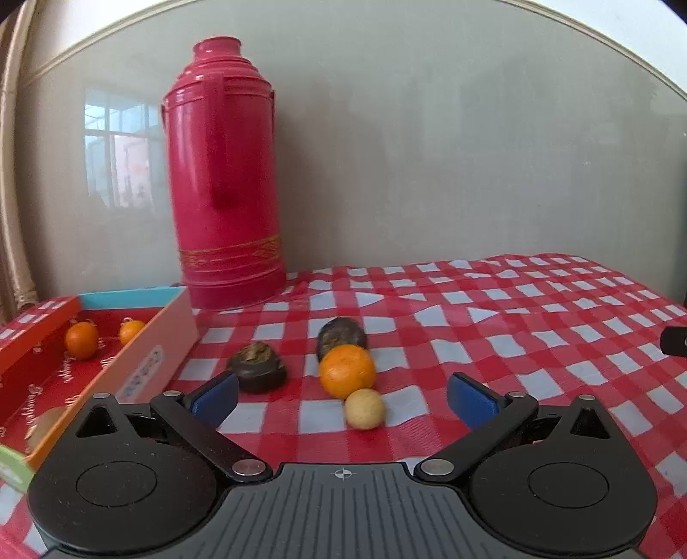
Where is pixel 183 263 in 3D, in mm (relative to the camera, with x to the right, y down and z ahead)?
(-205, -43, 375)

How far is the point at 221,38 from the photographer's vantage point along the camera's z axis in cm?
28.9

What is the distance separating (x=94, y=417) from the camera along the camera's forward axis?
0.230 feet

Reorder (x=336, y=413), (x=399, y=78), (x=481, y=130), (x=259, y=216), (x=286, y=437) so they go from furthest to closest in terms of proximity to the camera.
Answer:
(x=481, y=130), (x=399, y=78), (x=259, y=216), (x=336, y=413), (x=286, y=437)

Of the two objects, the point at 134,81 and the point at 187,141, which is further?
the point at 134,81

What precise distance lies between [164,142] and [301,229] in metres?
0.28

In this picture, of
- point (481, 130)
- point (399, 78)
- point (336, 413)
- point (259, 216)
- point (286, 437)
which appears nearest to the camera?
point (286, 437)

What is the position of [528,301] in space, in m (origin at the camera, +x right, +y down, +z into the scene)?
(0.223, 0.005, 0.342)

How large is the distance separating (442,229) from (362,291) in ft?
0.69

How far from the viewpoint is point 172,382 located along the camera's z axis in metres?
0.23

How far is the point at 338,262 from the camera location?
1.699 feet

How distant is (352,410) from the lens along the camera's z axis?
7.05 inches

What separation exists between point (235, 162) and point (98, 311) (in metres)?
0.23

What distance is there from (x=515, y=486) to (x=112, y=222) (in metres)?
0.64

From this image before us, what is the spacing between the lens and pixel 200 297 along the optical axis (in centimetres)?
36.8

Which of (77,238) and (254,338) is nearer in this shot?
(254,338)

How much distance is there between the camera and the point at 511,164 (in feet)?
1.55

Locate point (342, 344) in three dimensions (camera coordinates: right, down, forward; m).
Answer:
(-0.001, 0.034, 0.234)

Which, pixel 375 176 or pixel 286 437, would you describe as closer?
pixel 286 437

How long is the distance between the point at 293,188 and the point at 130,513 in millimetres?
484

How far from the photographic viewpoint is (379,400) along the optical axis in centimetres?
18.6

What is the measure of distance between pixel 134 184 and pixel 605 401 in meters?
0.68

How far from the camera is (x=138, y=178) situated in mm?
445
